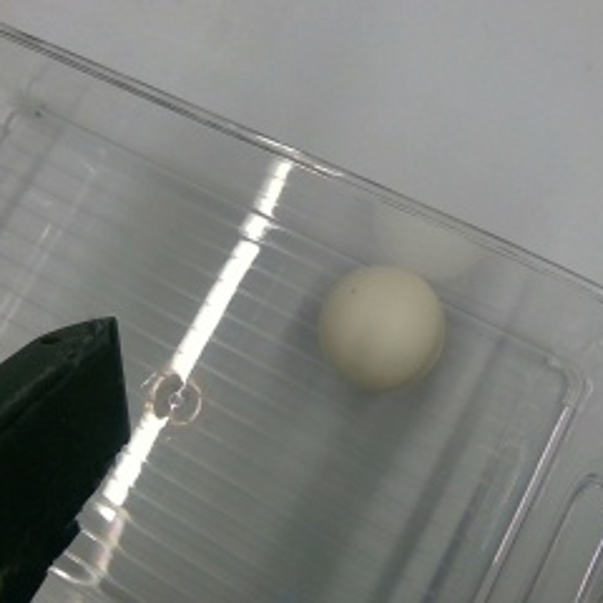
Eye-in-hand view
[request] Teleop here, how wide is the white ball at [383, 312] so I can set the jaws? Use a full sentence.
[reply] To grasp the white ball at [383, 312], the gripper must open about 40 millimetres.
[request] Report the depth value at the white ball at [383, 312]. Use a full sentence.
[reply] The white ball at [383, 312] sits 172 millimetres from the camera.
